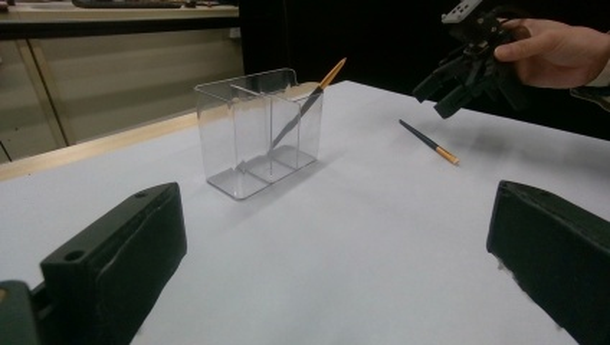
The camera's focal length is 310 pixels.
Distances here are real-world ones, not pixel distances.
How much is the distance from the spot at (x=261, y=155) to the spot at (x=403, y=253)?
0.155 meters
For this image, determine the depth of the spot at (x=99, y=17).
1.183 meters
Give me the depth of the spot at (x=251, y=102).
0.267 meters
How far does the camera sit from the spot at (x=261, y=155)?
0.301 meters
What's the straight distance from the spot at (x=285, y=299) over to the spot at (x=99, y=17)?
1.415 meters
